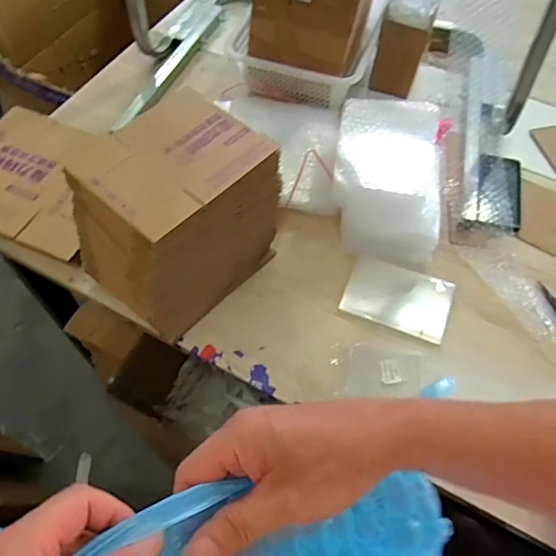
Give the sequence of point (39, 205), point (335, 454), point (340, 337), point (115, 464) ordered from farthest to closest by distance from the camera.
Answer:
point (115, 464) > point (39, 205) > point (340, 337) > point (335, 454)

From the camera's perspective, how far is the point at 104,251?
28.35 inches

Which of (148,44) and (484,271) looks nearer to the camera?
(484,271)

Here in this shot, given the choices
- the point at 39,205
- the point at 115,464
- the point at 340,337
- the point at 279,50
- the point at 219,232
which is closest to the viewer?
the point at 219,232

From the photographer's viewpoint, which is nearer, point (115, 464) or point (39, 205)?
point (39, 205)

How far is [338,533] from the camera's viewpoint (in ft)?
1.258

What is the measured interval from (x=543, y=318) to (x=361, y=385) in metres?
0.304

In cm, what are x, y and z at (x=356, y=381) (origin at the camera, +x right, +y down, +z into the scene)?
(11.0, 14.6, 72.5)

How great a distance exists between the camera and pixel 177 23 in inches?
46.87

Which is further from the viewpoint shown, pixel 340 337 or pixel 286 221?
pixel 286 221

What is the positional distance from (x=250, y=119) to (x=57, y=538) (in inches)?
32.47

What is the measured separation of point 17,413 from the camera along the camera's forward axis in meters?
1.599

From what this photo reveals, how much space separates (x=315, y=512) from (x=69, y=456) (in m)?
1.326

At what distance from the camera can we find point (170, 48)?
3.659 feet

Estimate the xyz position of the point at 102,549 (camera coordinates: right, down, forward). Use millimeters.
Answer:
(-92, 141, 270)

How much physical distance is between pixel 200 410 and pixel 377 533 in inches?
29.51

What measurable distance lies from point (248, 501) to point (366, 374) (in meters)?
0.460

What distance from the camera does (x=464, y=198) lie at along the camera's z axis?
0.893 meters

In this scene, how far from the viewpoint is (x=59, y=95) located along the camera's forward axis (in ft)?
4.030

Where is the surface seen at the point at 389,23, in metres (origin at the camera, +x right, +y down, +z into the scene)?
(0.206, -0.467, 0.951)

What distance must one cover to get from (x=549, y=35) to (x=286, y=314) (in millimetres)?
594

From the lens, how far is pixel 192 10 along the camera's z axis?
1198 mm

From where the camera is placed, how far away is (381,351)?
75.6 cm
